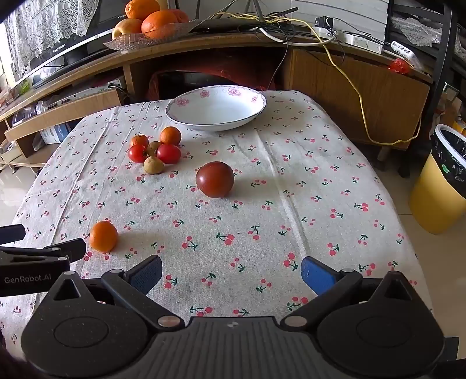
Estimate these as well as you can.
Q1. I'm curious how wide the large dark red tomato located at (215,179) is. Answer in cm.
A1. About 4.3 cm

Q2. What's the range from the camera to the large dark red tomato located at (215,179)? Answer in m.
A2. About 0.229 m

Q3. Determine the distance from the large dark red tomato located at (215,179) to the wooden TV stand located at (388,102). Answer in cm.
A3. About 55.2 cm

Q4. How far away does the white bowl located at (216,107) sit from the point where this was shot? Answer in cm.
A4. About 40.3 cm

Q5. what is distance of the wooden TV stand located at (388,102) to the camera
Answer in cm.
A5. About 42.5 cm

